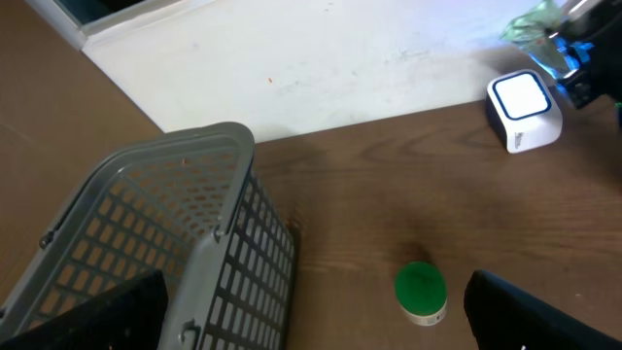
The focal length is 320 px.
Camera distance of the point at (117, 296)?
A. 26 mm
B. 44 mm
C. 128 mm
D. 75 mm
D
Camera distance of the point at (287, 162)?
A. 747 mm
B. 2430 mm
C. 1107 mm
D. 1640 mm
A
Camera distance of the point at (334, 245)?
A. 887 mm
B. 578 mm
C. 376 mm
B
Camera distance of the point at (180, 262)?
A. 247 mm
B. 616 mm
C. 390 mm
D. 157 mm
B
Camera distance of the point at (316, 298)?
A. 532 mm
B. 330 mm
A
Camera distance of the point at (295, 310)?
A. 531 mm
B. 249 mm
A
